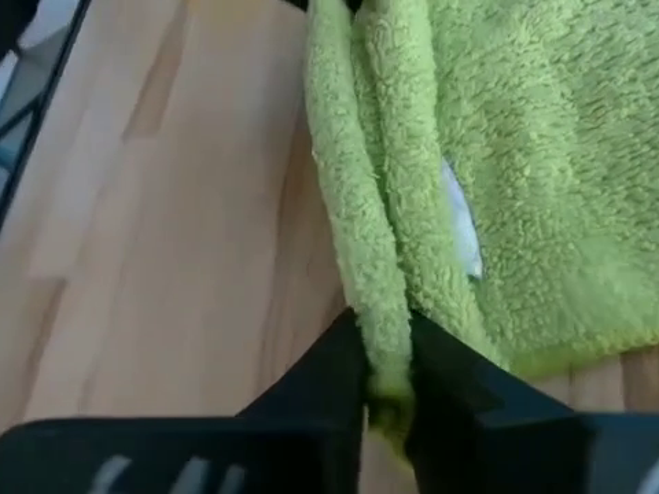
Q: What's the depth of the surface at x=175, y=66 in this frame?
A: 21 centimetres
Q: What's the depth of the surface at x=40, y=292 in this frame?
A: 21 centimetres
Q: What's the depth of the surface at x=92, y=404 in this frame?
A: 16 centimetres
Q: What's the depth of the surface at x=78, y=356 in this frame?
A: 18 centimetres
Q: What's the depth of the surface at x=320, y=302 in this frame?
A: 13 centimetres
